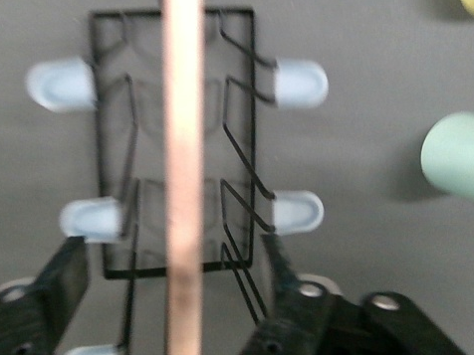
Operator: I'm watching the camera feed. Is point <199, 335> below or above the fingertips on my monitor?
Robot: Below.
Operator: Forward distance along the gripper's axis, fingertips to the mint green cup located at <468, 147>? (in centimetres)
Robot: 13.7 centimetres.
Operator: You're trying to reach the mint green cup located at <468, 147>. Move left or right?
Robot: Right.
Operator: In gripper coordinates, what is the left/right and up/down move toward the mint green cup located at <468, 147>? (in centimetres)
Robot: Right by 22.1 centimetres, then up by 3.0 centimetres.
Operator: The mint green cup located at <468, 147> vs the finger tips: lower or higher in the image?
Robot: Higher.
